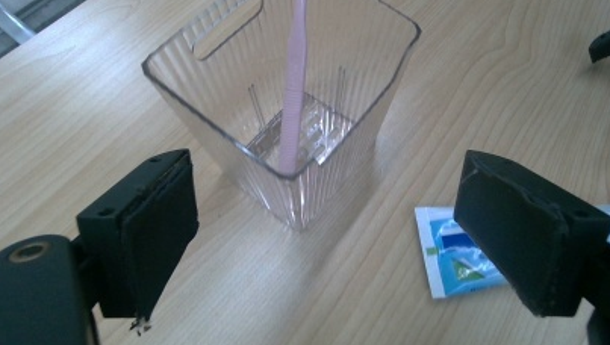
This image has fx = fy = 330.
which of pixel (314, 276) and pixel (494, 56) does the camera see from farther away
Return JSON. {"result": "pixel (494, 56)"}
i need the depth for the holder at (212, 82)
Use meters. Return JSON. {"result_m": 0.190}
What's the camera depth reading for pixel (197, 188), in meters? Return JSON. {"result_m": 0.249}
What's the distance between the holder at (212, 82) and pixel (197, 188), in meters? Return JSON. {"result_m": 0.091}
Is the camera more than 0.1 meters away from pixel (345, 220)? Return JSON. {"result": true}
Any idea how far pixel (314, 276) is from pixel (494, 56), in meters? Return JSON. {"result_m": 0.248}
